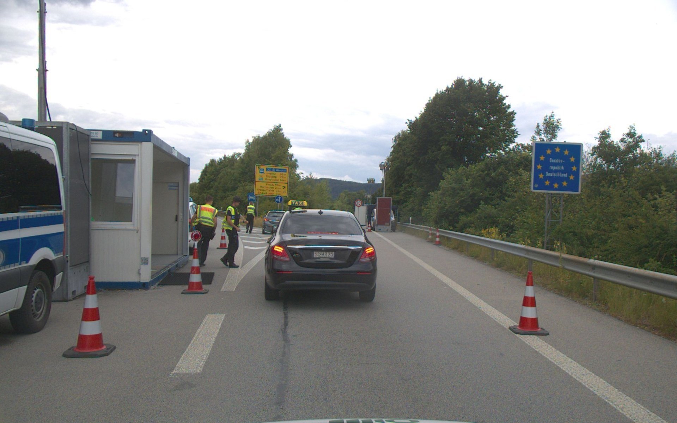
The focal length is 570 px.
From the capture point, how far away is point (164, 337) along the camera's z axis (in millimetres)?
6649

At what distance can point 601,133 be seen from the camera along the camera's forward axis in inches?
688

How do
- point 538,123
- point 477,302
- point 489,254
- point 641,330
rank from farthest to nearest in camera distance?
point 538,123 → point 489,254 → point 477,302 → point 641,330

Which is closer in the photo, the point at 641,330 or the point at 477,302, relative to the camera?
the point at 641,330

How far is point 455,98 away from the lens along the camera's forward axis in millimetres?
45881

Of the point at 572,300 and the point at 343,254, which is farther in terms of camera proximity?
the point at 572,300

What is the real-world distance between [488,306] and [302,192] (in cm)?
5825

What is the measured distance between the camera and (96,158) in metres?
10.3

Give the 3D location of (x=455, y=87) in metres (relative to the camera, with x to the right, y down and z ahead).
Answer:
(9.33, -9.66, 47.80)

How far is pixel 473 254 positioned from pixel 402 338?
1450cm

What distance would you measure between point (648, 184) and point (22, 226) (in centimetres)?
1581

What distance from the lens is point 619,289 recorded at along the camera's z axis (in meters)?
9.80

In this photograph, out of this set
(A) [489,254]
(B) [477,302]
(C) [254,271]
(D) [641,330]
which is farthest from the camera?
(A) [489,254]

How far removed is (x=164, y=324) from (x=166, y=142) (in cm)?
530

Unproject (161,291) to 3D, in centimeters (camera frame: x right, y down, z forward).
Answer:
(-332, 144, 1035)

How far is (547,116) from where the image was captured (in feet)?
114

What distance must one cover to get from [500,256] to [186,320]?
12574 mm

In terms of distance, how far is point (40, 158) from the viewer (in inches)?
274

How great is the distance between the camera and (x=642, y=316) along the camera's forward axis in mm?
8397

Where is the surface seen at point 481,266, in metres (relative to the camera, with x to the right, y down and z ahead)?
(3.96, 1.61, 16.39)

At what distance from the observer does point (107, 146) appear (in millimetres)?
10316

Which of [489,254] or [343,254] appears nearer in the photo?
[343,254]

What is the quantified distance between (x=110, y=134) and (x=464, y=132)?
37252mm
